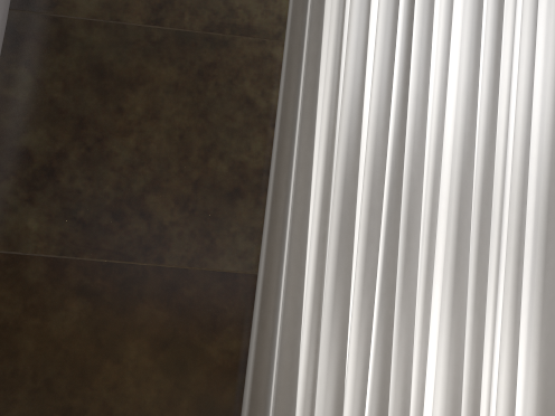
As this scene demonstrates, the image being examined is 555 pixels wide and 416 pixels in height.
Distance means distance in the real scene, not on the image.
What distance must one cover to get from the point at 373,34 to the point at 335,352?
19.0 inches

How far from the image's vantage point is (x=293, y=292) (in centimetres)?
145

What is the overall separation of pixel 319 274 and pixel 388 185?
172mm

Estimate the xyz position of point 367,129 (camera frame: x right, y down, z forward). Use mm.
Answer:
(138, -121, 1484)

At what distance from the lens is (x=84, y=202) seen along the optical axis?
57.5 inches

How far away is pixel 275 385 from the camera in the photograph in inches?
57.5

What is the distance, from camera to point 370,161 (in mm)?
1474

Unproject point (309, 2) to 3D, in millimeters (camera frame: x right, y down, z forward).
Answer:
(50, -319, 1485)

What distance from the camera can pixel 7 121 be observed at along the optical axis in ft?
4.71

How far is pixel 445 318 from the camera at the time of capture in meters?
1.51

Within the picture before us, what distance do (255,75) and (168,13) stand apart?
0.54 ft

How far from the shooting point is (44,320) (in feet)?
4.80

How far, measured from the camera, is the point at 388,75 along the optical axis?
4.82 ft

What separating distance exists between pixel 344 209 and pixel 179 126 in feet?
0.91

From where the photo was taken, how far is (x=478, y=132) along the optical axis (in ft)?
5.00

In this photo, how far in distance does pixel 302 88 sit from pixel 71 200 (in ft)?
1.26

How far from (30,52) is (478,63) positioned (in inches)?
27.0

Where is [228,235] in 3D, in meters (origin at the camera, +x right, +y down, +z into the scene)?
(-0.07, 0.04, 1.50)
